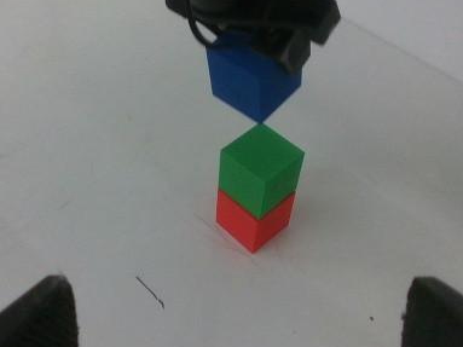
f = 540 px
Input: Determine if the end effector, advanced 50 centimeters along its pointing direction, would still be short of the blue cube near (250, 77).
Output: nope
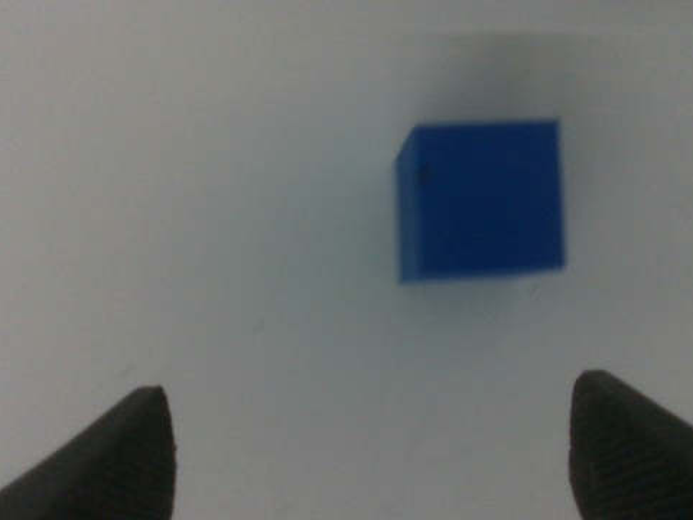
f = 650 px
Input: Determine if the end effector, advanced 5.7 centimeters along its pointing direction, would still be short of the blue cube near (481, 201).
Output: yep
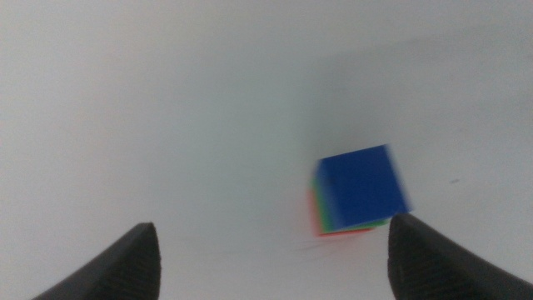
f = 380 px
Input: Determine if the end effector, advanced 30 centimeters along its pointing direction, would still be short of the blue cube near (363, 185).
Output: nope
